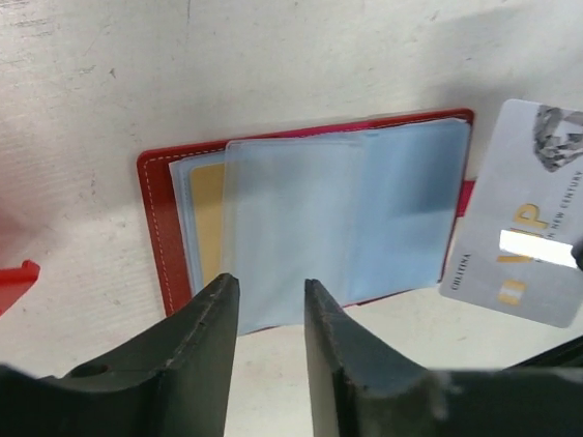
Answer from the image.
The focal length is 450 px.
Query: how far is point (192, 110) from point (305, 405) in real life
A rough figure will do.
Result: about 8 inches
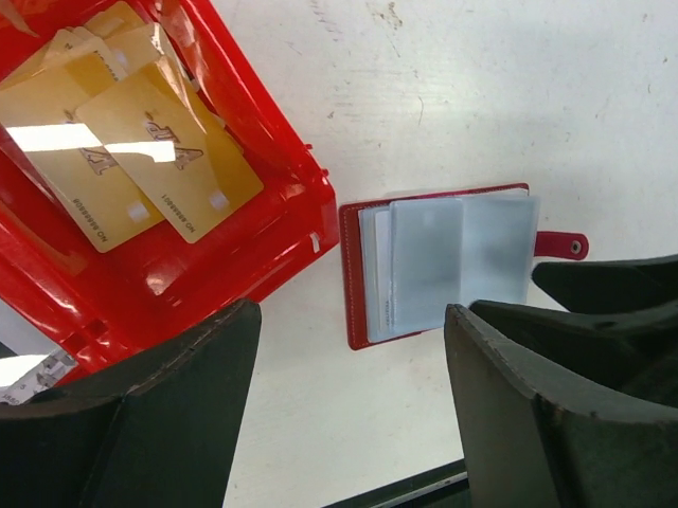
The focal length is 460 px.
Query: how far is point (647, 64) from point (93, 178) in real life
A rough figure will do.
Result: about 17 inches
